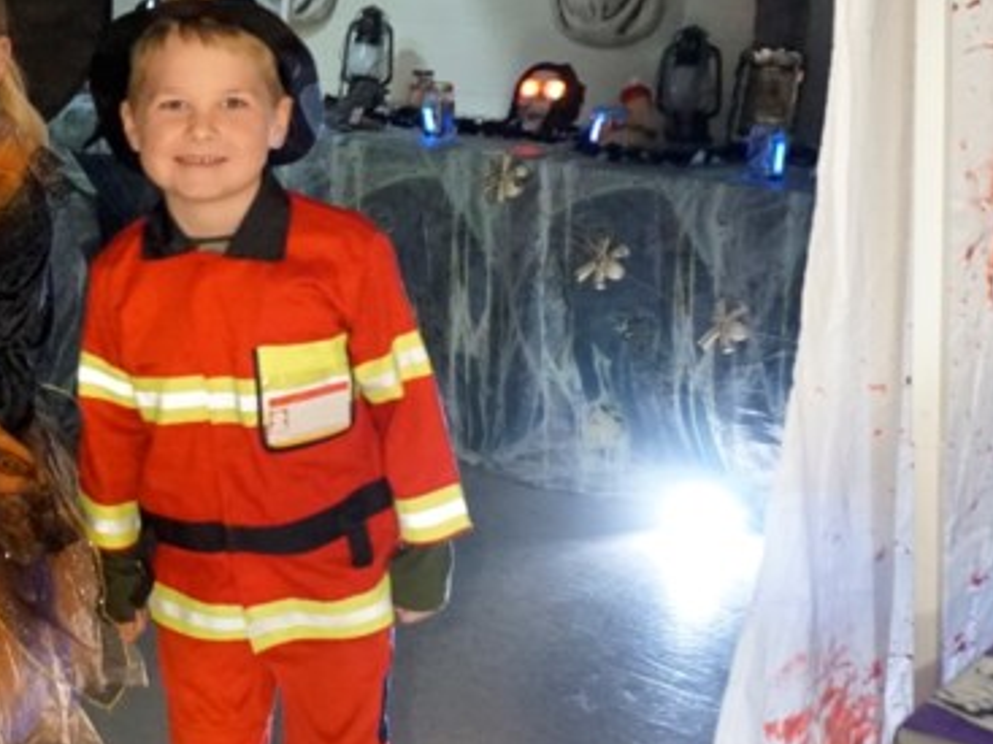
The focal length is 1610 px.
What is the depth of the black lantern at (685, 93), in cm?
475.4
